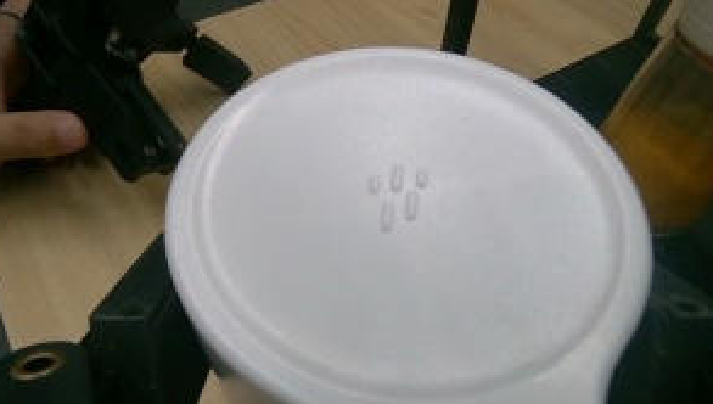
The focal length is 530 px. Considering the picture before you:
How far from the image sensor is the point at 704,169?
243 millimetres

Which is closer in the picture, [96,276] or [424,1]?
[96,276]

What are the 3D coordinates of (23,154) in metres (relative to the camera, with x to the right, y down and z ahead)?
(-0.157, -0.022, 0.239)

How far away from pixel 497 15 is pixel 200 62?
9.77 inches

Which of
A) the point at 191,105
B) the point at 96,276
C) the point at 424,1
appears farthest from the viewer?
the point at 424,1

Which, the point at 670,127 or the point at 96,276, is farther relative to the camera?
the point at 96,276

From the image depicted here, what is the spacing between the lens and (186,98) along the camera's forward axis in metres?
0.351

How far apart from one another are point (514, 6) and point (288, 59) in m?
0.201

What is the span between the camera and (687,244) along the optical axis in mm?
280

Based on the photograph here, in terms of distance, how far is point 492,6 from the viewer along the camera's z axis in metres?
0.449

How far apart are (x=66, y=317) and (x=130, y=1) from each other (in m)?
0.150

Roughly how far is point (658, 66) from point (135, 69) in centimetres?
24.3

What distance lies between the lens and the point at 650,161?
0.249 meters

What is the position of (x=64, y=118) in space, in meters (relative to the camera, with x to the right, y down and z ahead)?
(-0.135, -0.039, 0.237)

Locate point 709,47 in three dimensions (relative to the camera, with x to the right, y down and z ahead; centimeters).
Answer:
(13.4, -5.9, 20.9)

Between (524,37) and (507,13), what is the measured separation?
3.5cm

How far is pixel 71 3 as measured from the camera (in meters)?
0.231

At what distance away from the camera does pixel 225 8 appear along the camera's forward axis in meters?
1.419

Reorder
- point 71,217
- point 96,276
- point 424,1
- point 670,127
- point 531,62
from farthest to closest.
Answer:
point 424,1
point 531,62
point 71,217
point 96,276
point 670,127

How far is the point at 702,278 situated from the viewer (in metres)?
0.267

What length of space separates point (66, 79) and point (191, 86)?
127mm

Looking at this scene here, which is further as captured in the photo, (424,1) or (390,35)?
(424,1)

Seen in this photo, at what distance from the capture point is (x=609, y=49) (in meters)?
0.393
